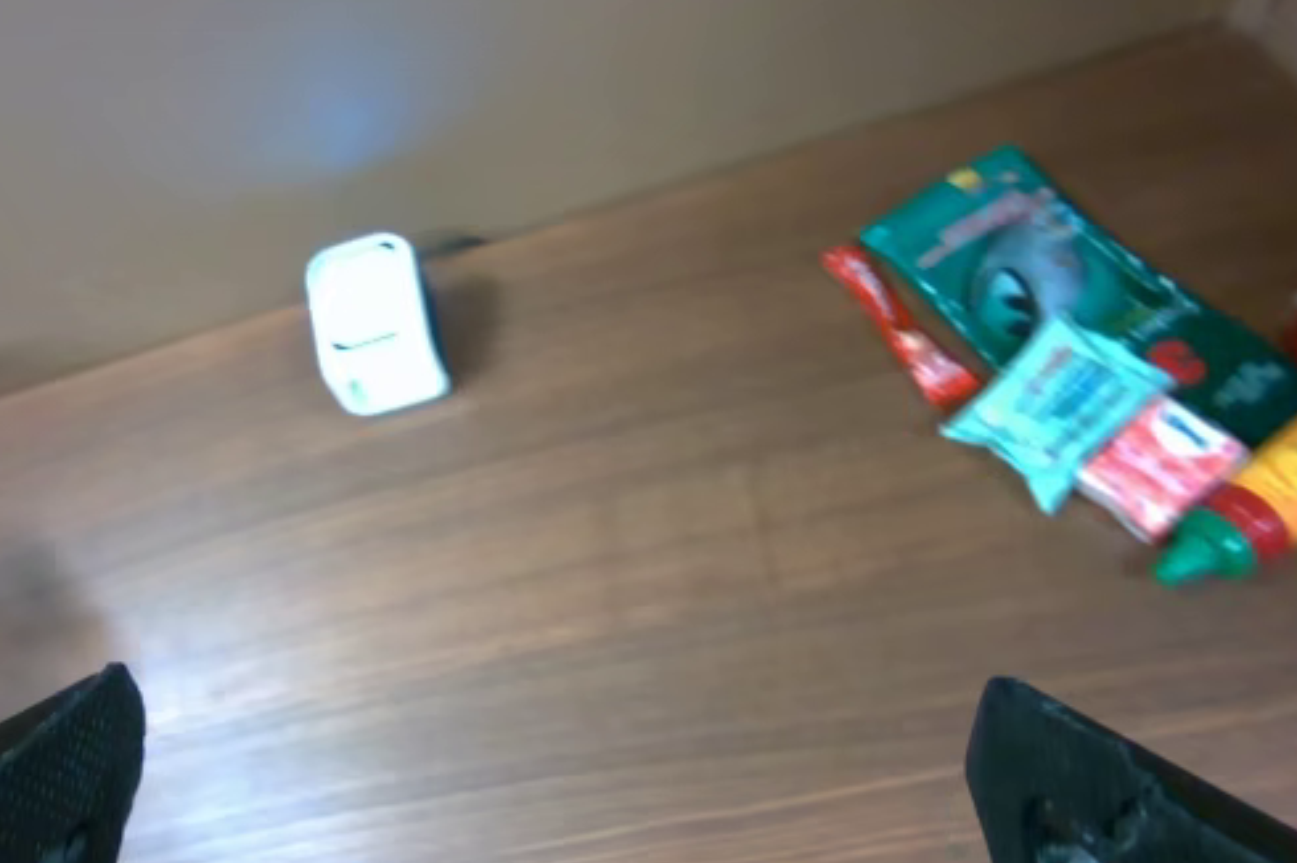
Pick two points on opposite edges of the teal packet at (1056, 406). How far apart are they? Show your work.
Real span ≈ 7.5 cm
Edges: (1010, 363), (1099, 446)
Span in pixels = √((1099 - 1010)² + (446 - 363)²) = 122 px
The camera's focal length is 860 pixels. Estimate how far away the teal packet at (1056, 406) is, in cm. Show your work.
Depth = focal length × real span / span in pixels = 860 × 7.5 / 122 = 52.9 cm
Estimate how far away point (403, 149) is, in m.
0.706
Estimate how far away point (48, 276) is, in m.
0.754
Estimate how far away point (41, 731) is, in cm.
7.7
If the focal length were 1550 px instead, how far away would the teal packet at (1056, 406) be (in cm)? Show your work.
Depth = focal length × real span / span in pixels = 1550 × 7.5 / 122 = 95.3 cm
